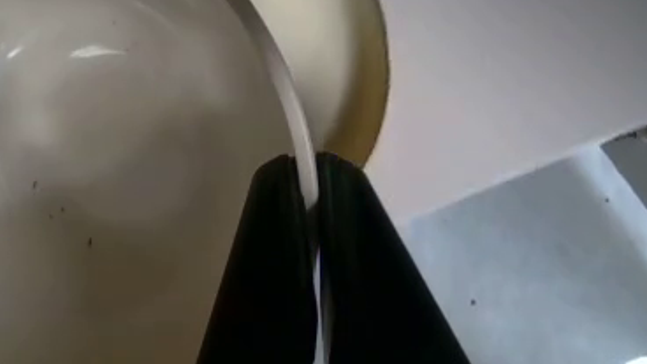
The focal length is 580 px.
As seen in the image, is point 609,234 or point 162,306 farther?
point 609,234

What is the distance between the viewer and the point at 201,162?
0.181 m

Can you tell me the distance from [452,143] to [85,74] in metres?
0.141

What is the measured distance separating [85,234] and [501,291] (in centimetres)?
49.7

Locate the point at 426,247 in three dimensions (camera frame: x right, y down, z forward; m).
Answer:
(0.106, 0.069, 0.625)

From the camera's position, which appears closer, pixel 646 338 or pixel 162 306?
pixel 162 306

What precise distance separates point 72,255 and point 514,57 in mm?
181

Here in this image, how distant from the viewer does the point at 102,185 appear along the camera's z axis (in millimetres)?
189

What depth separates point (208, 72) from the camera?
16.9cm

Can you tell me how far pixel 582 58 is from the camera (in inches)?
9.03

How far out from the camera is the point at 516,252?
601 mm

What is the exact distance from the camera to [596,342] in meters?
0.584

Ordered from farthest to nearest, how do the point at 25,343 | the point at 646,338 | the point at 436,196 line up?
the point at 646,338 → the point at 436,196 → the point at 25,343

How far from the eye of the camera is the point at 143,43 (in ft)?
0.572

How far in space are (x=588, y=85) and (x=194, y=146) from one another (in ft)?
0.492

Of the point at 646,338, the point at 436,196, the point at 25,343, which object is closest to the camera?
the point at 25,343

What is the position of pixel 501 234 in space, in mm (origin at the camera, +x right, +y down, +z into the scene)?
(178, 53, 605)

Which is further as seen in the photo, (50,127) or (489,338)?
(489,338)

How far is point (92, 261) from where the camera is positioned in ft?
0.618

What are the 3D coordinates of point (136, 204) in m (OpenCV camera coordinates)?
(-0.064, 0.008, 0.189)

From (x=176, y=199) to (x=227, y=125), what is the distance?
0.113 ft

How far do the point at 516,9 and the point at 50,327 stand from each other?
20.7cm

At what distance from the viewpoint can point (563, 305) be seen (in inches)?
23.24
